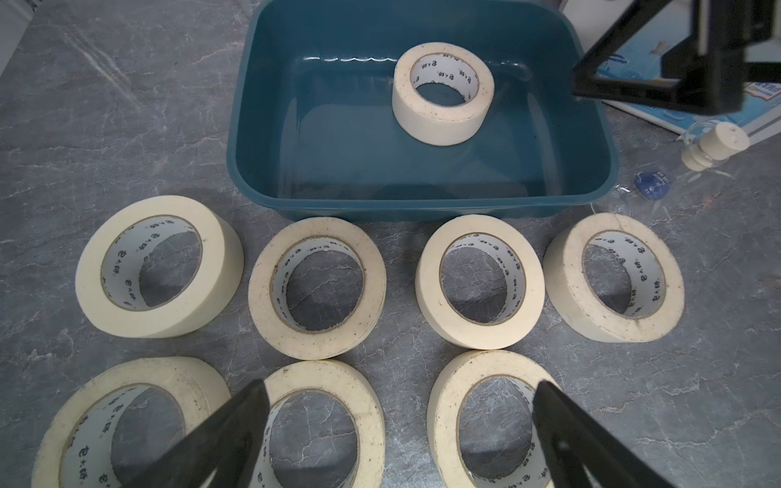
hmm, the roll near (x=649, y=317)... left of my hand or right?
Right.
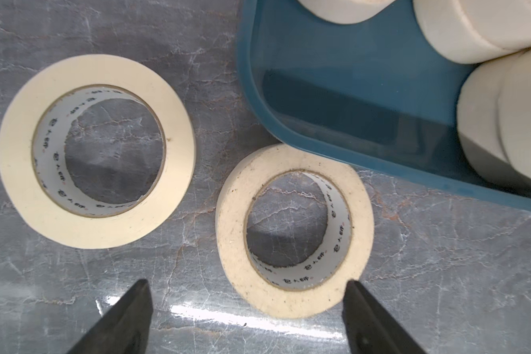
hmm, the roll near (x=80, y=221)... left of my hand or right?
Left.
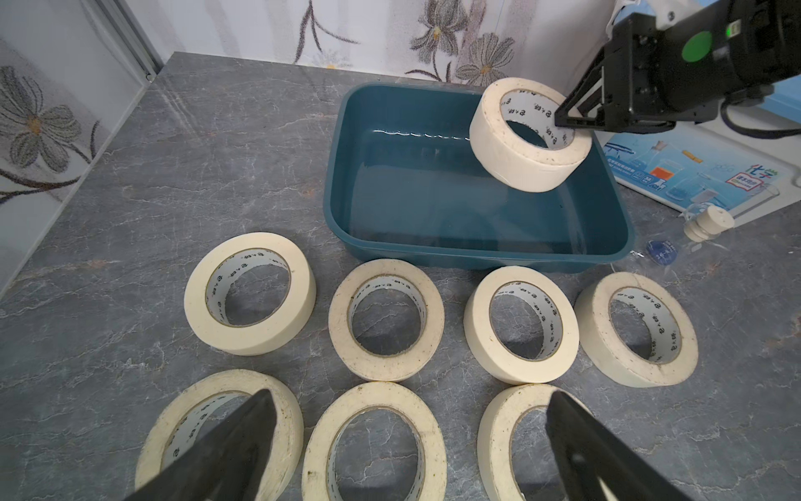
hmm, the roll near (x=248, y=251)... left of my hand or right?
Left.
